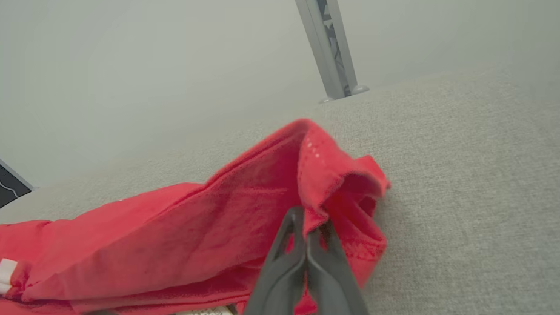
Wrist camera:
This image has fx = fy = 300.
<question>What distance is the point at (534,17) from the camera at? I need it in centimetres.</question>
<answer>49.5 cm.</answer>
<question>Is the point at (243,126) more distant from the camera than 20 cm? (yes/no)</question>
<answer>Yes.</answer>
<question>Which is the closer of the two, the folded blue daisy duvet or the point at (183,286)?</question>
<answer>No folded blue daisy duvet in view.</answer>
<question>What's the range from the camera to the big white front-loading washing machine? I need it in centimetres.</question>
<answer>Not in view.</answer>
